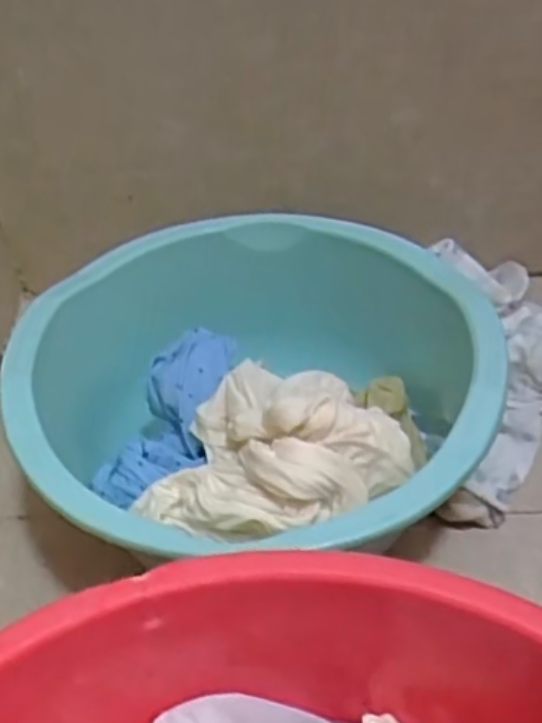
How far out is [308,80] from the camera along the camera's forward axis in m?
0.77

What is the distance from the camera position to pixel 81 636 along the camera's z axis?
42.5 centimetres

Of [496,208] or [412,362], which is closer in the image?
[412,362]

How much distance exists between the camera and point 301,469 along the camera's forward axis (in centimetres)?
52.8

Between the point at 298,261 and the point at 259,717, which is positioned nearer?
the point at 259,717

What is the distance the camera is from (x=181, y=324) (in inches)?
29.74

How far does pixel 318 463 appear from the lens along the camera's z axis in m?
0.53

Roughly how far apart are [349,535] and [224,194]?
48.1 centimetres

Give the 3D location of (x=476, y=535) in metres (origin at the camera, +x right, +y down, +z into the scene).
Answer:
(0.171, 0.145, 0.682)

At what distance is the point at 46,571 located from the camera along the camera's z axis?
26.83 inches

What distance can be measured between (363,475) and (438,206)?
0.43 m

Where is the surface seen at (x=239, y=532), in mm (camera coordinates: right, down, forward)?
(-21, 114, 539)

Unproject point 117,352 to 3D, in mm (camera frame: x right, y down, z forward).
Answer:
(-144, -9, 764)

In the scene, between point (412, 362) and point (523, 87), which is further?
point (523, 87)

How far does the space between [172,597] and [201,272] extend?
0.37m

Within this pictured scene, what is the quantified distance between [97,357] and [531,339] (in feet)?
1.33

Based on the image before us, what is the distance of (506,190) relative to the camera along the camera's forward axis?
87.3 cm

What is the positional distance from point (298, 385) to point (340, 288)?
14.7 centimetres

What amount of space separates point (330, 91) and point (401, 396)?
11.88 inches

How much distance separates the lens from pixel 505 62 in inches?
30.32

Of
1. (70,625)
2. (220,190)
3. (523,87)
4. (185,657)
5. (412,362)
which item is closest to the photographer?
(70,625)

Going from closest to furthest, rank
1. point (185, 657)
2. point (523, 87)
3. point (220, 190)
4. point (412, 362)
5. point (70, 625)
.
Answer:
point (70, 625)
point (185, 657)
point (412, 362)
point (523, 87)
point (220, 190)

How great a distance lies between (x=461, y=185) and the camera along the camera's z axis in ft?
2.85
